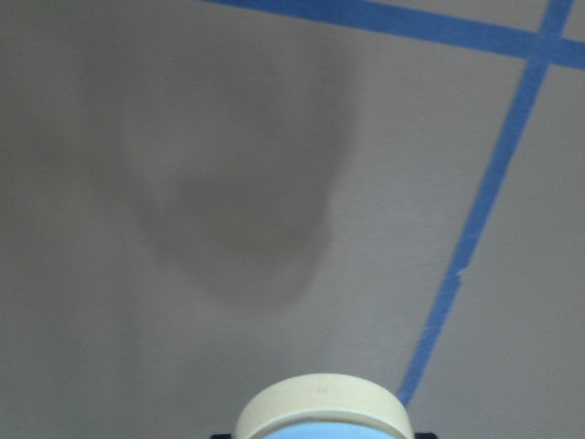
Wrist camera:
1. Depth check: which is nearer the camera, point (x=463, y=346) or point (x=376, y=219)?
Point (x=376, y=219)
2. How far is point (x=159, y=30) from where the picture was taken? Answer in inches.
~6.2 inches
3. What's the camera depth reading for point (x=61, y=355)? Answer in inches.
~8.7 inches
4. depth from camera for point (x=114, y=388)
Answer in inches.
~9.1 inches
